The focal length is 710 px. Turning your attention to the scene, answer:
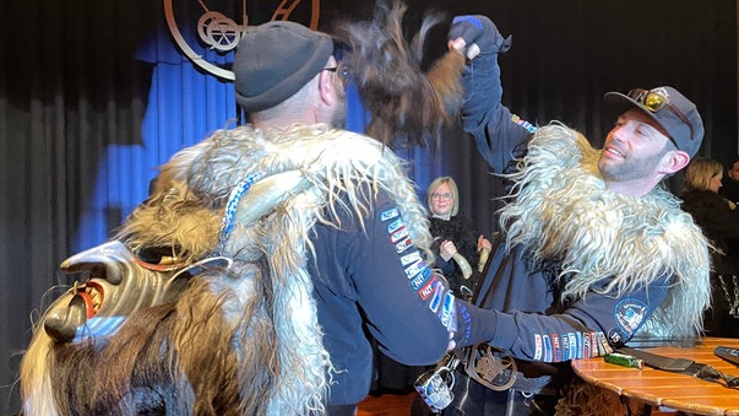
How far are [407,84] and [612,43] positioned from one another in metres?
3.69

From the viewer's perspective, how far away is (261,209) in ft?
3.73

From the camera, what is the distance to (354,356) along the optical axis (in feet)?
4.20

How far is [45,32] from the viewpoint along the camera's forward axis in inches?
159

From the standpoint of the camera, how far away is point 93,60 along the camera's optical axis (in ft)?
13.5

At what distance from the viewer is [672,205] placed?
1815 millimetres

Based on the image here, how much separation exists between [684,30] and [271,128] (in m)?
4.48

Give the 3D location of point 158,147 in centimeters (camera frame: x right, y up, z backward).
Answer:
(-126, 36, -426)

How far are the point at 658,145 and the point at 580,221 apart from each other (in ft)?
1.01

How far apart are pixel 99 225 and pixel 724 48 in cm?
434

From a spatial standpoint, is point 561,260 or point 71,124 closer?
point 561,260

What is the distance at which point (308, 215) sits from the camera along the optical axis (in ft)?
3.73

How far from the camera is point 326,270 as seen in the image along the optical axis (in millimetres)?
1184

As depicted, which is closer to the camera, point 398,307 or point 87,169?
point 398,307

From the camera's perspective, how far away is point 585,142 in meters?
1.98

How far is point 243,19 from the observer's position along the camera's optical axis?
4.23 m

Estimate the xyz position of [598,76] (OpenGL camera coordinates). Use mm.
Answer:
(1559, 892, -4780)

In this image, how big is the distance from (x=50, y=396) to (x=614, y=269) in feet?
3.98

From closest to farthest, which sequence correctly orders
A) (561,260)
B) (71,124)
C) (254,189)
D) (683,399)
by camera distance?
1. (254,189)
2. (683,399)
3. (561,260)
4. (71,124)

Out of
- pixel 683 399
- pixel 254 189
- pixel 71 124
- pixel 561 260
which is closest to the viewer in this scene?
pixel 254 189

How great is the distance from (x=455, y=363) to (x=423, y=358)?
566 millimetres

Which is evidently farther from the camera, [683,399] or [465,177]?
[465,177]

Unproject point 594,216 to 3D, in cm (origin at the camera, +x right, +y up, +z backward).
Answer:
(55, -2, -171)
